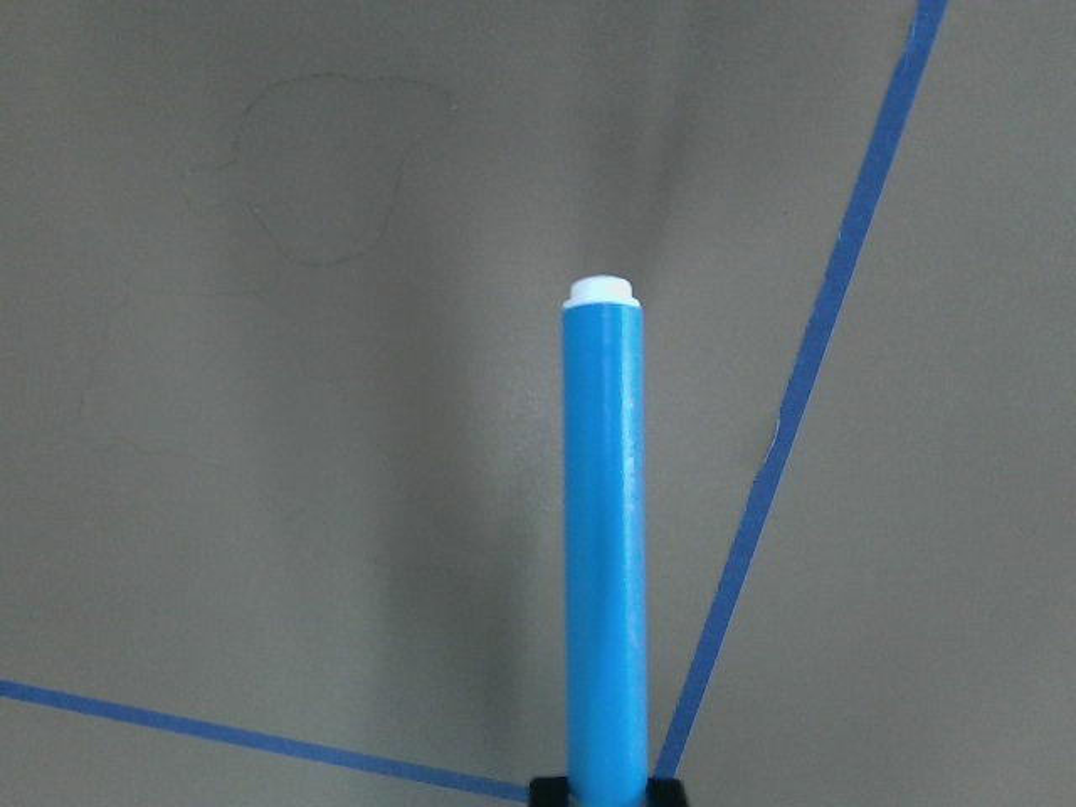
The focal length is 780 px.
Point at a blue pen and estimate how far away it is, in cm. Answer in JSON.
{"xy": [602, 315], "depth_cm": 14.3}
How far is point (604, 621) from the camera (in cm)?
14.2
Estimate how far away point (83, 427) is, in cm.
32.8
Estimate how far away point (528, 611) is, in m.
0.35
